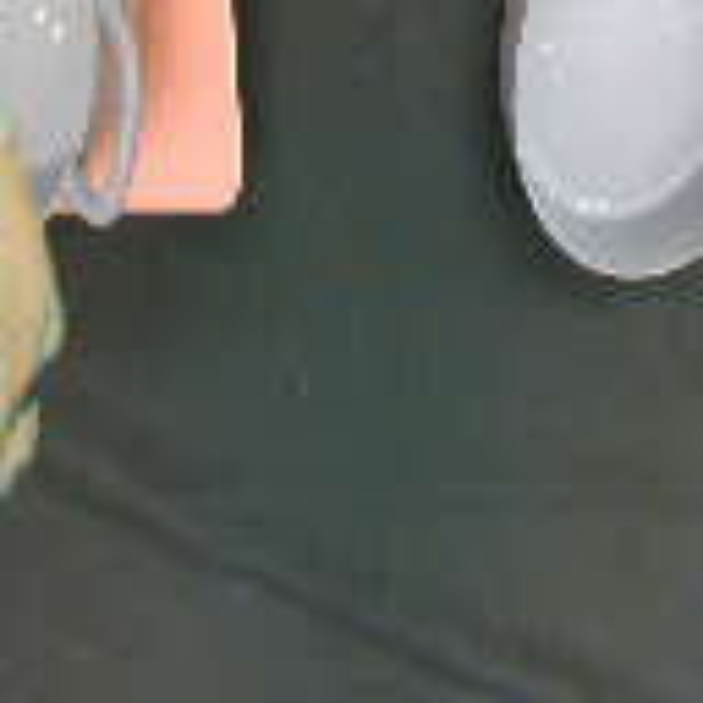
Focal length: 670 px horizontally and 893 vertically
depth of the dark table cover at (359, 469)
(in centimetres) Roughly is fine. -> 34 cm
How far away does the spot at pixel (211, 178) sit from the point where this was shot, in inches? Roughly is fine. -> 11 in
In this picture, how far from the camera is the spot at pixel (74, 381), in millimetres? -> 316 mm
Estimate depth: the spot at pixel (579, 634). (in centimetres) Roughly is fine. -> 37 cm
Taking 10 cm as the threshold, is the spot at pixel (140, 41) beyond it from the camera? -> yes
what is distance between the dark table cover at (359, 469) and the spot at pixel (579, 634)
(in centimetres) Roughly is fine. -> 14 cm
